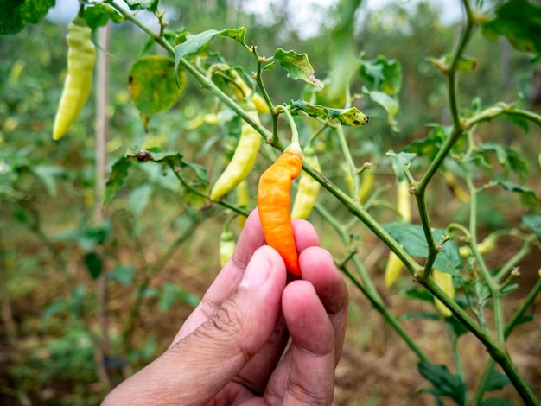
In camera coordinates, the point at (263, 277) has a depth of 222 mm.
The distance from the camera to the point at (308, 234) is 245 mm.
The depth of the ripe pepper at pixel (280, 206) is 223 mm.
